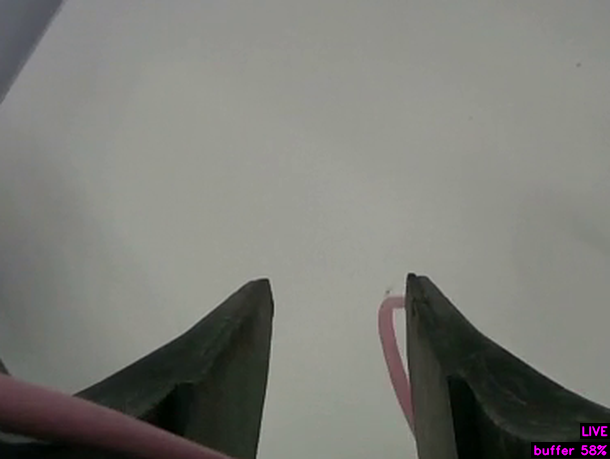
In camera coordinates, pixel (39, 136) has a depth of 0.53 m.
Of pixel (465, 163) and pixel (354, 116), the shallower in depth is pixel (465, 163).
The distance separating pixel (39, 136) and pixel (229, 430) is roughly 0.48 m.
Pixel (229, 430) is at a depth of 0.10 m.
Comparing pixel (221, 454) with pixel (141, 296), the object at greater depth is pixel (141, 296).
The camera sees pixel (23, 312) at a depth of 0.46 m.
